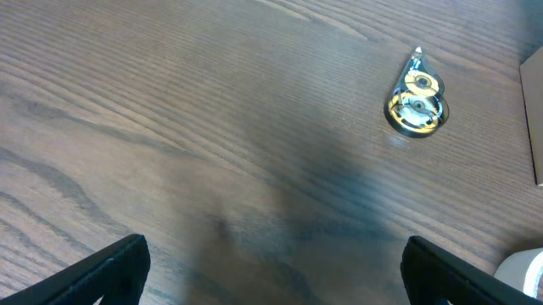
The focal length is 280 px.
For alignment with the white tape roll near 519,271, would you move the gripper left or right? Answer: Right
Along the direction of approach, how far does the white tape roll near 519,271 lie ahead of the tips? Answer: 0.040 m
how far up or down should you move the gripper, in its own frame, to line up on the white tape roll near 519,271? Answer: Down: 0.057 m
